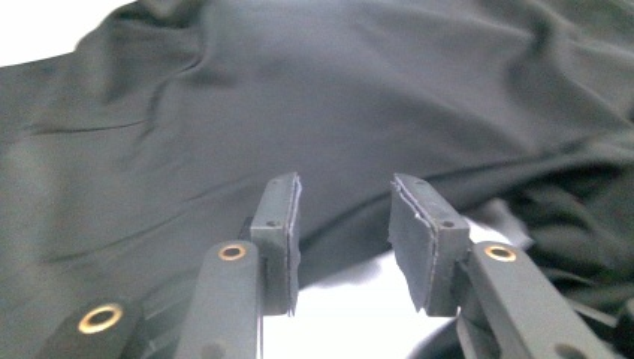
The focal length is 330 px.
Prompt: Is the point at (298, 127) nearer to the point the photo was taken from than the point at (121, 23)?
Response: Yep

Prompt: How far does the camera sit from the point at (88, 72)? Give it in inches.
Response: 8.1in

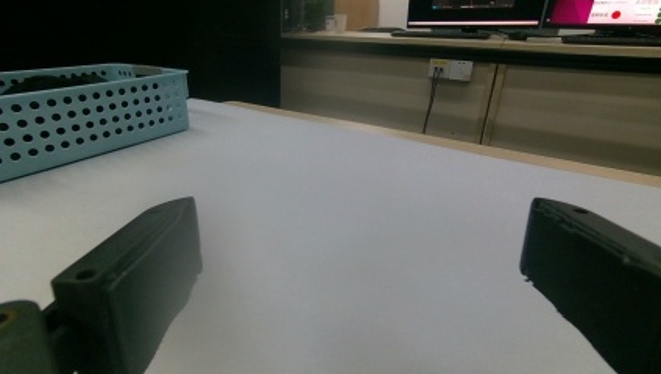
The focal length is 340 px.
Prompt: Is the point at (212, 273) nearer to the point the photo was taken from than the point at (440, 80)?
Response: Yep

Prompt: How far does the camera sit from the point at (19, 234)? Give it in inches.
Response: 10.5in

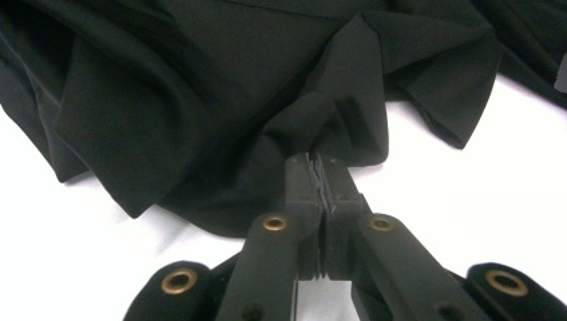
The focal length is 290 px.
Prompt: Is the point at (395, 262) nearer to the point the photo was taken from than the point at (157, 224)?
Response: Yep

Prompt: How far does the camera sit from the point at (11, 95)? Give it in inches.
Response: 4.0in

